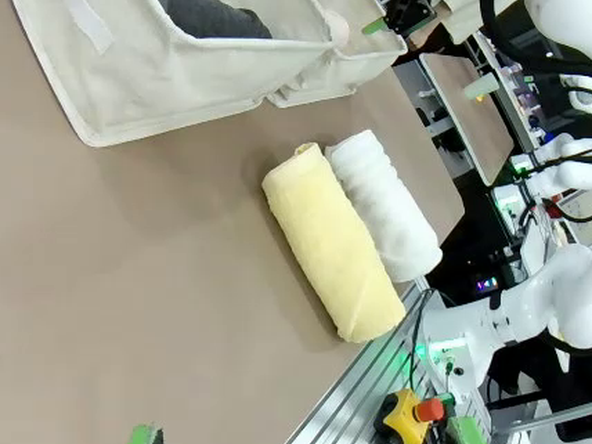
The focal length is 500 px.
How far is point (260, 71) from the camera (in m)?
0.448
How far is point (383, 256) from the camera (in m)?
0.671
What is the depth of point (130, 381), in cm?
35.4
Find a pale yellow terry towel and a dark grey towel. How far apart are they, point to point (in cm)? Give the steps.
Pale yellow terry towel: pixel (331, 242), depth ~ 51.7 cm
Dark grey towel: pixel (202, 17), depth ~ 43.5 cm
Difference across the image ~ 25.3 cm
Depth difference = 51.7 - 43.5 = 8.2 cm
Straight-line distance = sqrt(difference across the image**2 + depth difference**2) = sqrt(25.3**2 + 8.2**2) = 26.6 cm
